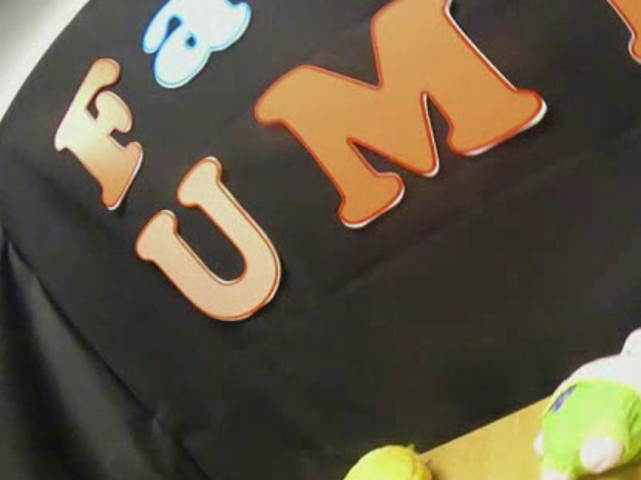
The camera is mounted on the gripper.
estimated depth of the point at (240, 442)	40in
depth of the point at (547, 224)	26in
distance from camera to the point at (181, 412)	41in
